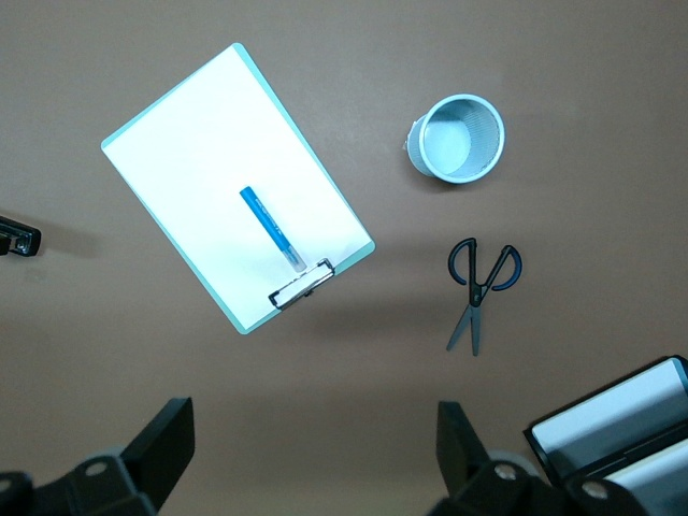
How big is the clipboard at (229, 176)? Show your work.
Real size ~ 30.9 cm
Edge pixels: (169, 93), (312, 291)
Apparent size = sqrt((312 - 169)**2 + (291 - 93)**2) = 244 px
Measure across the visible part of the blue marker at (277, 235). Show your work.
Real size ~ 12.8 cm
Edge pixels: (244, 189), (302, 270)
Apparent size = sqrt((302 - 244)**2 + (270 - 189)**2) = 100 px
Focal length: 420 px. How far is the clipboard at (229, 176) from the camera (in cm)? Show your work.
Distance = focal length * real size / apparent size = 420 * 30.9 / 244 = 53.2 cm
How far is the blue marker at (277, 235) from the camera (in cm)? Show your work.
Distance = focal length * real size / apparent size = 420 * 12.8 / 100 = 53.8 cm
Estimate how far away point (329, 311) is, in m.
0.568
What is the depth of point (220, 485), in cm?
61.9
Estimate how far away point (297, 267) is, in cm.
55.2
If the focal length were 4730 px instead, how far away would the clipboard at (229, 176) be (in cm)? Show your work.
Distance = focal length * real size / apparent size = 4730 * 30.9 / 244 = 599.0 cm
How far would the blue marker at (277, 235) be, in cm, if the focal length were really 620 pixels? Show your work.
Distance = focal length * real size / apparent size = 620 * 12.8 / 100 = 79.4 cm
